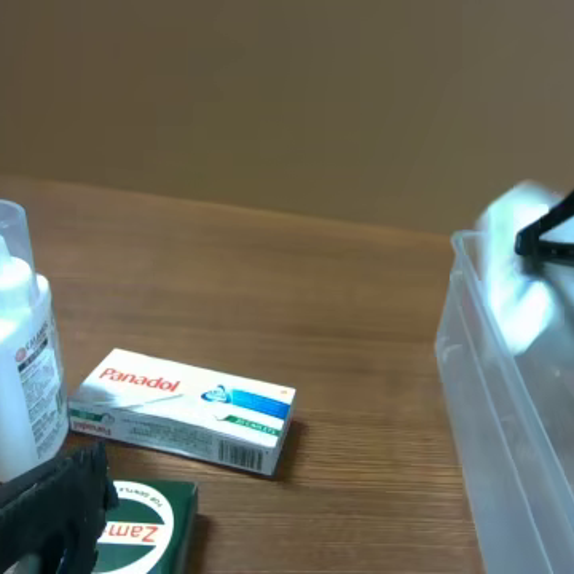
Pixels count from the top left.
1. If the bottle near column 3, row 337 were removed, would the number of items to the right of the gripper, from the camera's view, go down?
no
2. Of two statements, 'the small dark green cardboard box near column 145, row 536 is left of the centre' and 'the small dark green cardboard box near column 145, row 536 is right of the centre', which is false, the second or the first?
the second
